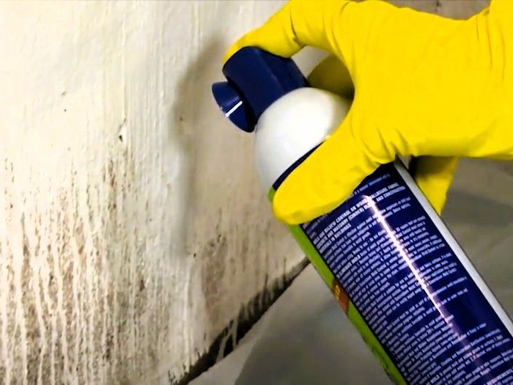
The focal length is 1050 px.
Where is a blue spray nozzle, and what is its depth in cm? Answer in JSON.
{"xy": [254, 84], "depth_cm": 52.6}
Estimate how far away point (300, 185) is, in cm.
48.4
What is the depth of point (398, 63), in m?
0.473
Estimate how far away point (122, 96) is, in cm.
57.7
